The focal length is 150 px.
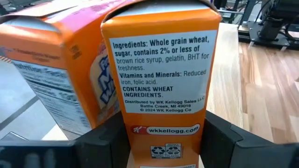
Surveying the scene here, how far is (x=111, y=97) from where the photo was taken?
0.107 meters

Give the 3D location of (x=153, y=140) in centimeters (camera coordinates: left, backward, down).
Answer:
(-0.1, -7.9, 2.9)

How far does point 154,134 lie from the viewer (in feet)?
0.251

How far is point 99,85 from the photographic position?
9.2cm

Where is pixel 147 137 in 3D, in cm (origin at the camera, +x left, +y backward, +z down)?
(0.1, -7.9, 2.7)

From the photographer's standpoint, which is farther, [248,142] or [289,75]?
[289,75]

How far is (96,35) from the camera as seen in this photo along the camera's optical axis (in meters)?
0.077

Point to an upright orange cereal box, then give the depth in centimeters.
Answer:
(160, 89), 6.3 centimeters

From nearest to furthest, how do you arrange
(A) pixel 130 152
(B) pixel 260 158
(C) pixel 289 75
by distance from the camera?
(B) pixel 260 158 → (A) pixel 130 152 → (C) pixel 289 75

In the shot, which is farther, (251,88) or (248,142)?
(251,88)

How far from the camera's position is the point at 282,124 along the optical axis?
0.332m

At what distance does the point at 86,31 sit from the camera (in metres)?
0.070

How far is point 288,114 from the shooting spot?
351 mm

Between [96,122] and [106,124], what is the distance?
0.030 m

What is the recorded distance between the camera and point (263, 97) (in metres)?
0.390

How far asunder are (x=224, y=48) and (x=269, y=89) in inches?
9.44

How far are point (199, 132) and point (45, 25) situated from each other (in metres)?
0.088

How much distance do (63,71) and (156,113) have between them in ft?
0.156
